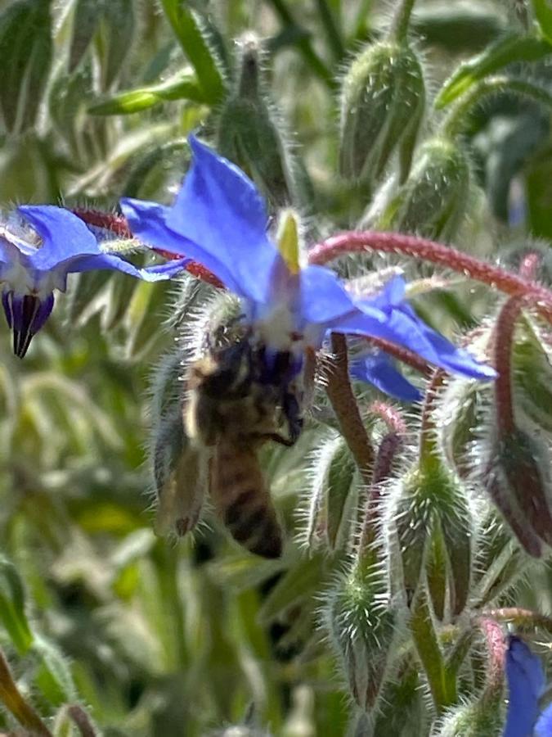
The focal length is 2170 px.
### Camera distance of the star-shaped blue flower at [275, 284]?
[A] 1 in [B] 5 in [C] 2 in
B

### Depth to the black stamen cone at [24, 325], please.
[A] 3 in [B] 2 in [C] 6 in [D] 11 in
C

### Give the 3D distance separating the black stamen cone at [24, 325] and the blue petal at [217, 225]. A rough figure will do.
1 in

